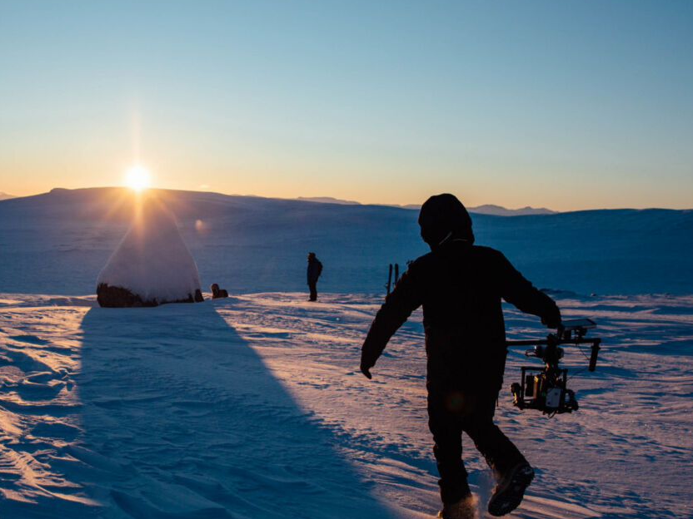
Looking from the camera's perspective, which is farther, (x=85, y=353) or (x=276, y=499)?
(x=85, y=353)

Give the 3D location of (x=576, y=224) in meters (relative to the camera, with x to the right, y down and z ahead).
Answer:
(18.57, -2.64, 49.49)

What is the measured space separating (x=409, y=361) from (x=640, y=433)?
10.4 feet

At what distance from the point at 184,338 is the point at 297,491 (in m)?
5.43

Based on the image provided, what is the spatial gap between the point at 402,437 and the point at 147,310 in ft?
25.7

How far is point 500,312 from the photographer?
9.47 ft

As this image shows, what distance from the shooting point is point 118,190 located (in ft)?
255

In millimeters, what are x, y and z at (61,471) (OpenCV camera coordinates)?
(-1587, 1177, 3124)

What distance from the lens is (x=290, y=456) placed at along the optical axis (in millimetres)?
3600

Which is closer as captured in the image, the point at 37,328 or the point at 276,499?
the point at 276,499

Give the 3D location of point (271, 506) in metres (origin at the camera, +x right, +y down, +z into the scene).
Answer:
(-0.38, 1.23, 2.83)

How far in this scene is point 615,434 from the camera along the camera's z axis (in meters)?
4.43

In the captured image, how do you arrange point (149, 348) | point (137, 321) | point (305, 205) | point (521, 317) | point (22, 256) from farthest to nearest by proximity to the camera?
point (305, 205) > point (22, 256) > point (521, 317) > point (137, 321) > point (149, 348)

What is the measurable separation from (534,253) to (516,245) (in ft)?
12.5

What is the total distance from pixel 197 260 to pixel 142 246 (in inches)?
761

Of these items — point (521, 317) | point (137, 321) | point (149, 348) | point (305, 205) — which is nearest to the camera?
point (149, 348)

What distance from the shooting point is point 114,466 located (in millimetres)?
3244

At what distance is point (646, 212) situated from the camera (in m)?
50.5

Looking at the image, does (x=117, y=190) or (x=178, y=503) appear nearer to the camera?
(x=178, y=503)

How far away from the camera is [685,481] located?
11.5ft

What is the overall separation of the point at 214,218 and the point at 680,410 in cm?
4891

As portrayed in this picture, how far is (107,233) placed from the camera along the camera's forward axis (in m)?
41.0

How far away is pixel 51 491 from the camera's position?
285cm
